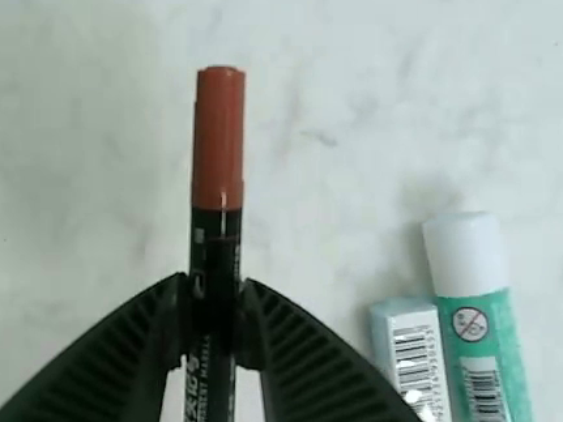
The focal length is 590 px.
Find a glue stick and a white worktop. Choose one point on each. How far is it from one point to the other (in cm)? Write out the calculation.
Glue stick: at (474, 331), depth ~ 17.9 cm
White worktop: at (46, 96), depth ~ 17.6 cm
Offset in the image plane ~ 14.7 cm
Depth offset = 17.9 - 17.6 = 0.3 cm
Total distance = sqrt(offset in the image plane**2 + depth offset**2) = sqrt(14.7**2 + 0.3**2) = 14.7 cm
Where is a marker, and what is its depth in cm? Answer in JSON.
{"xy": [217, 148], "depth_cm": 12.2}
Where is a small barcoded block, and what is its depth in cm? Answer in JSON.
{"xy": [414, 350], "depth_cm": 17.9}
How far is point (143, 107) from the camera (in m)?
0.178
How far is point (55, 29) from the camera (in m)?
0.175
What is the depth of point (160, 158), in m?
0.179
